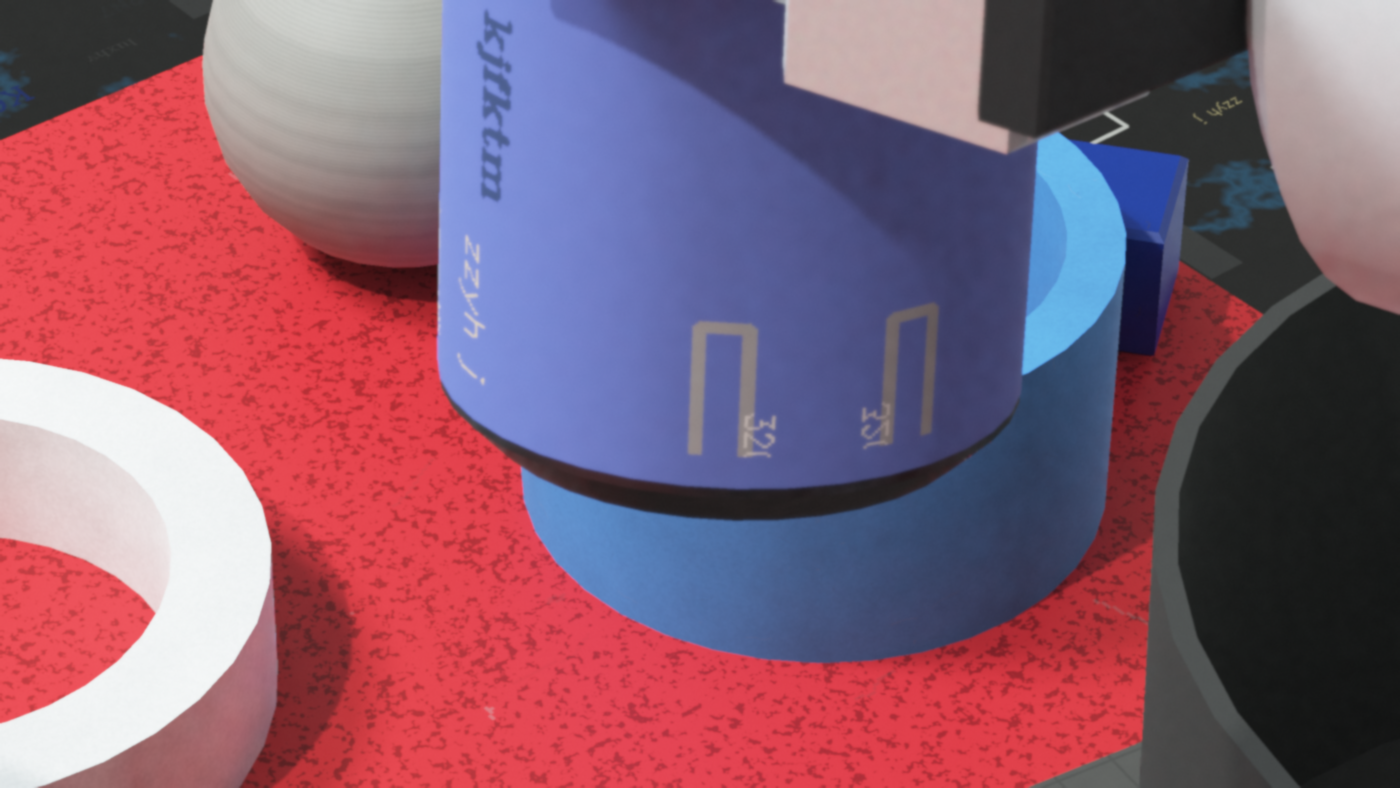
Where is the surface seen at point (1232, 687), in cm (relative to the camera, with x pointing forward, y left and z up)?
(65.9, -7.5, -4.1)

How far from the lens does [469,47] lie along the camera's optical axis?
40.2 cm

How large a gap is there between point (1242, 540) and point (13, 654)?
0.20 meters

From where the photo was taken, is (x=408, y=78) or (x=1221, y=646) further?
(x=408, y=78)

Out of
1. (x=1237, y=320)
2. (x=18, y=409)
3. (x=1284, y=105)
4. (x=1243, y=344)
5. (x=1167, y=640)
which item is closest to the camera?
(x=1284, y=105)

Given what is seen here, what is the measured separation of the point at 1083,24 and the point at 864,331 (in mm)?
76

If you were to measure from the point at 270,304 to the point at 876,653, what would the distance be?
0.441 ft

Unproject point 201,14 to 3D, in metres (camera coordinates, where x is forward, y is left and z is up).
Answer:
(2.320, 0.246, 0.188)

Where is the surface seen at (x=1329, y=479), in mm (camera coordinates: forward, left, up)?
(657, -88, -12)

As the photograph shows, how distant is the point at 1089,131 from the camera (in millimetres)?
2247

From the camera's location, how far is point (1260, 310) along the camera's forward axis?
2.13m

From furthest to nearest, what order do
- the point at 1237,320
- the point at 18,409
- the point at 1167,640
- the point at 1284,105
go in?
the point at 1237,320 → the point at 18,409 → the point at 1167,640 → the point at 1284,105

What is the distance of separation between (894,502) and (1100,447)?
0.150 ft

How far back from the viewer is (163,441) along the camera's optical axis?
2.366ft

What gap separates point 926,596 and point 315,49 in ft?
0.45

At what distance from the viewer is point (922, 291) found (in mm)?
401

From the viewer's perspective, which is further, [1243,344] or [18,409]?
[18,409]

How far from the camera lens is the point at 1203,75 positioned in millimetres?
2287

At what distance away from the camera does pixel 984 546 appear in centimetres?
71.3

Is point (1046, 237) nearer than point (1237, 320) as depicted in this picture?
Yes

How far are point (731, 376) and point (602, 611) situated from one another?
1.086 feet

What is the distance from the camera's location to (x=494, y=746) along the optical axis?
27.65 inches

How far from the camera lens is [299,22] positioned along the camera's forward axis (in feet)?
2.49
